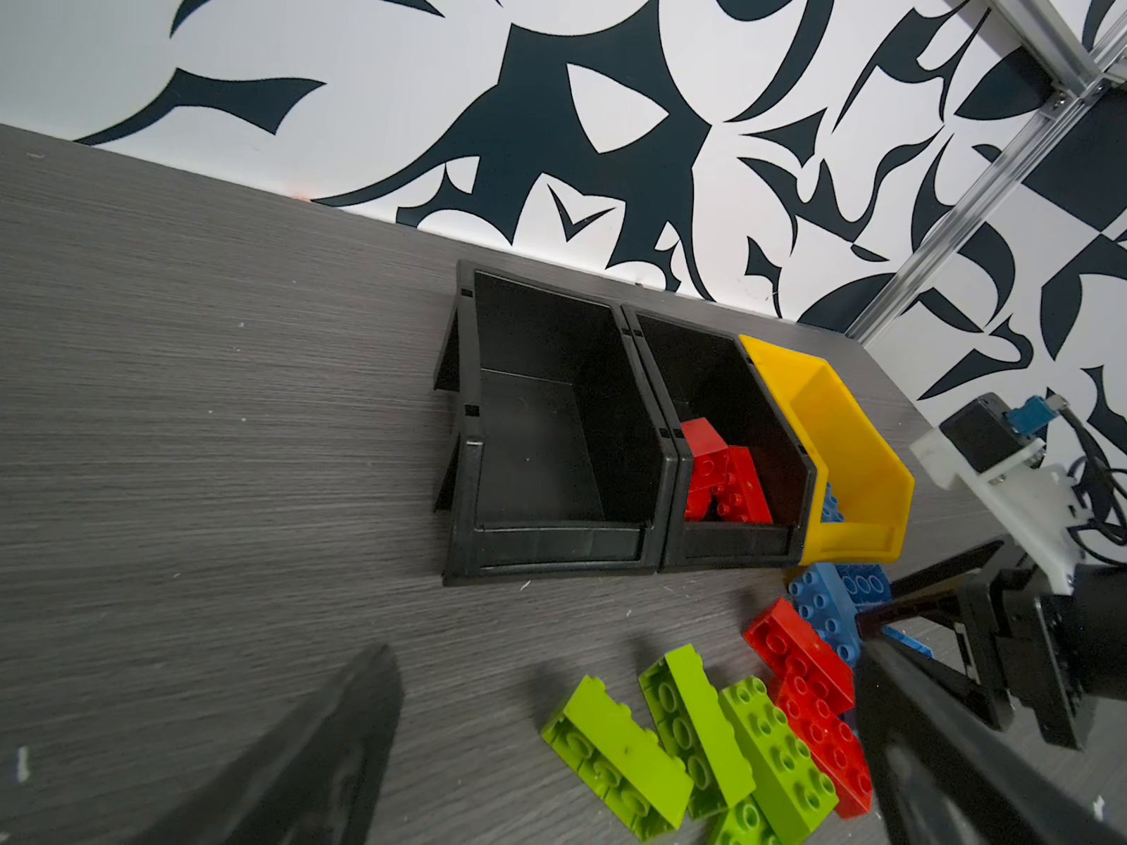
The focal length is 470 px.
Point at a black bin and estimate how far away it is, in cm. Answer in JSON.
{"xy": [563, 465], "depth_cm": 34.2}
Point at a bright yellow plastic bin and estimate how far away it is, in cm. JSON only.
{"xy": [859, 465], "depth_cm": 42.5}
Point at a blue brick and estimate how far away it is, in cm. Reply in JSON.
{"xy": [817, 593], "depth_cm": 33.2}
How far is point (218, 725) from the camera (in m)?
0.180
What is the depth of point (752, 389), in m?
0.381
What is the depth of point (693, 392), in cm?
44.3
